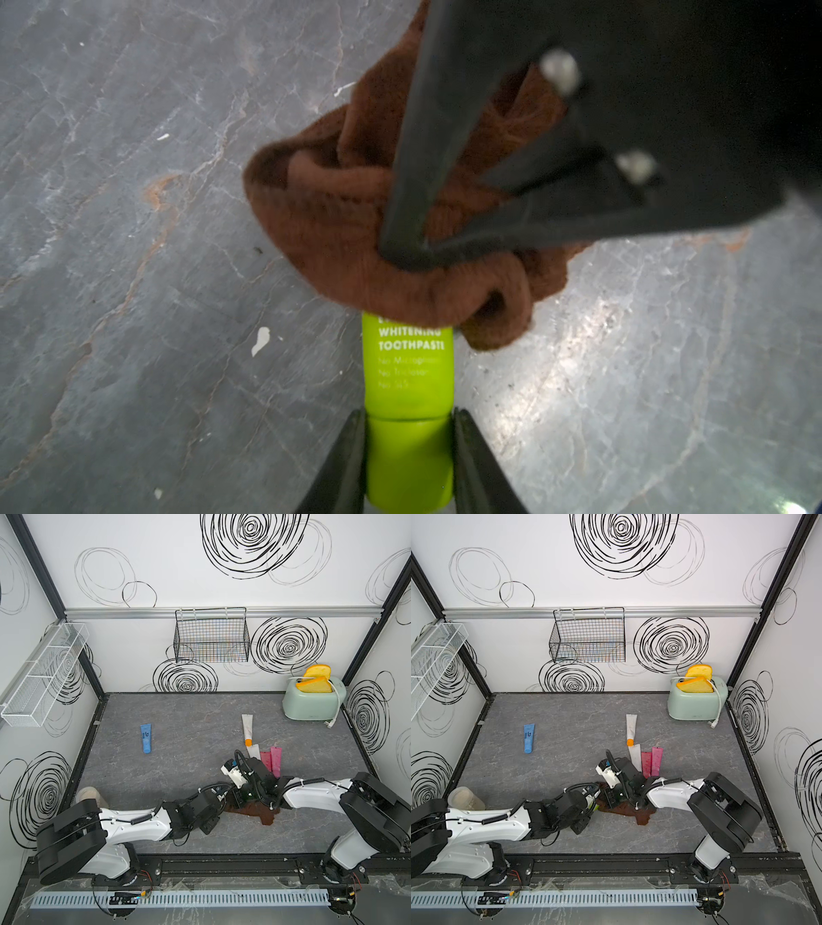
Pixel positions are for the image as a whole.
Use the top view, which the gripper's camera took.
Hey, is the lime-green toothpaste tube near (407, 368) within 9 millimeters of your fingertips right now? Answer yes or no. Answer: No
